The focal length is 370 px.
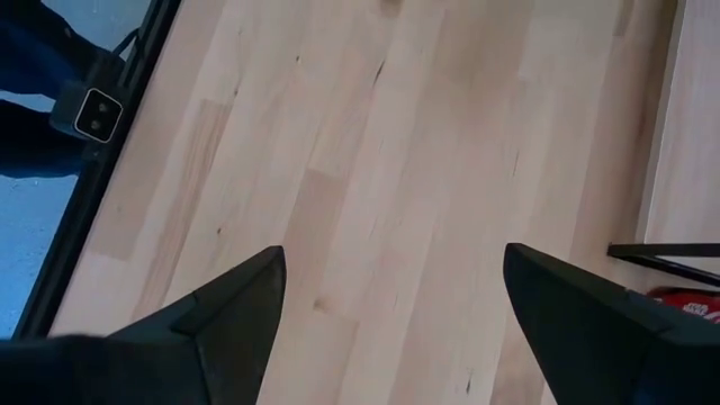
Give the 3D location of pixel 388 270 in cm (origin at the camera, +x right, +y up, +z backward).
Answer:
(2.9, -6.8, -36.3)

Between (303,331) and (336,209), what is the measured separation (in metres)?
0.123

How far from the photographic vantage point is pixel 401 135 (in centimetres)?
38.3

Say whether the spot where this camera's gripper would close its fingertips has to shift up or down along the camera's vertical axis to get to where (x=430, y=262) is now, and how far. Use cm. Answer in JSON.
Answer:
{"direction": "down", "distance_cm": 4.2}

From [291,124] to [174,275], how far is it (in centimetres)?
19.1

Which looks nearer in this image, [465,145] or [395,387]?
[395,387]

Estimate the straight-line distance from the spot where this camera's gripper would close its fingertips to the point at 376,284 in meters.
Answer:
0.259

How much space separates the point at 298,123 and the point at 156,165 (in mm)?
152

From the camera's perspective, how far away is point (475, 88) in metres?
0.394

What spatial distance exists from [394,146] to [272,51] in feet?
0.552

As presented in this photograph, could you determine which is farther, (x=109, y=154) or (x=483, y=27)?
(x=483, y=27)

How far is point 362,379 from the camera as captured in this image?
13.65 inches

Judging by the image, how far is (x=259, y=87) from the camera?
38.7 centimetres

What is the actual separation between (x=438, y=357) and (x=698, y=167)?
304mm

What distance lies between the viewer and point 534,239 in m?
0.371

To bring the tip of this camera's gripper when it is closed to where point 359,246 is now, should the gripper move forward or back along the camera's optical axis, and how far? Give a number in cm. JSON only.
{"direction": "forward", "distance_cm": 25.6}

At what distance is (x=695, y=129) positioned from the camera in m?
0.346

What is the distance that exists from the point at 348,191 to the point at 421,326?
0.497ft

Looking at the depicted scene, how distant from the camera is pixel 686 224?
331mm

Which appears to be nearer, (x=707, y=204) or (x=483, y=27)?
(x=707, y=204)

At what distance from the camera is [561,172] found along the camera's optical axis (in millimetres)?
382

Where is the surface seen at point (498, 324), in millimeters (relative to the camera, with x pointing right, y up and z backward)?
(137, -121, -358)

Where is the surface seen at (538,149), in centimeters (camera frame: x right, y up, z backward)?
(19.0, 5.6, -38.5)

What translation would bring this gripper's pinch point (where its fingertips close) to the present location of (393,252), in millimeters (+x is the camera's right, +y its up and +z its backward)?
(23, -32, -256)

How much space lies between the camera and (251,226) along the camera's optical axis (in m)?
0.365
